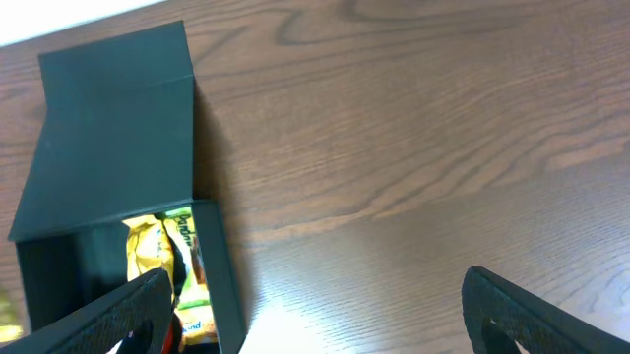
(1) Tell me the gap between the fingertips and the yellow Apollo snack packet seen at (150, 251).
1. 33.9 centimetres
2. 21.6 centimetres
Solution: 1.
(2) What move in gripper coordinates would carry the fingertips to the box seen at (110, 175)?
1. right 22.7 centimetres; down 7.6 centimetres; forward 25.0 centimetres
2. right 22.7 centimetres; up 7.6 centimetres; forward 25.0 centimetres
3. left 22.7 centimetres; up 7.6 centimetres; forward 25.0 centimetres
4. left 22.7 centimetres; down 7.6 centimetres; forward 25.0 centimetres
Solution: 4.
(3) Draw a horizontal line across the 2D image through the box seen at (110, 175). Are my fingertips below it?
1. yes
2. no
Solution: 1.
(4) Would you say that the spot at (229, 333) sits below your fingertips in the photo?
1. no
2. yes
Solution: 2.
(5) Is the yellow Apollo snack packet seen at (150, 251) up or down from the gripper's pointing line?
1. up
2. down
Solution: 2.
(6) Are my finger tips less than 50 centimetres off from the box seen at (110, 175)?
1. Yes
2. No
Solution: 1.
